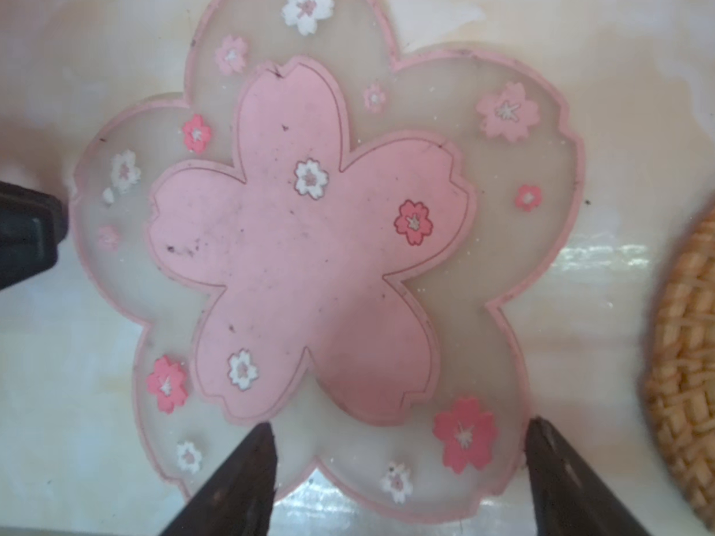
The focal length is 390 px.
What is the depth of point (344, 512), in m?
0.111
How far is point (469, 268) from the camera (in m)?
0.104
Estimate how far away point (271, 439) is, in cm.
9.2
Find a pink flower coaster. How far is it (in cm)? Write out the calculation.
Location: (304, 192)
Edge pixels: (75, 182), (524, 288)
Apparent span = √((524 - 75)² + (288 - 182)²) = 461 px
True span ≈ 14.4 cm
Depth = focal length × true span / apparent span = 390 × 14.4 / 461 = 12.2 cm
